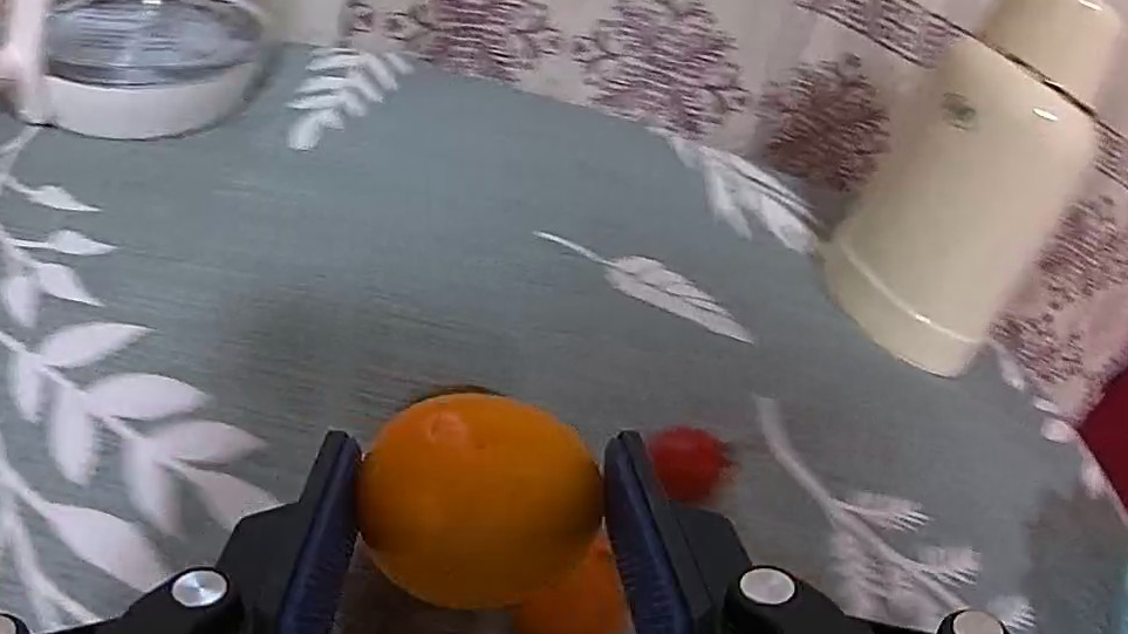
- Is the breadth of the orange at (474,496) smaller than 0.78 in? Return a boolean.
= false
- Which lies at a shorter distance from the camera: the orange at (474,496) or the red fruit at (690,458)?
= orange
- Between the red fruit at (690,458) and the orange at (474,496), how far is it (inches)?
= 5.8
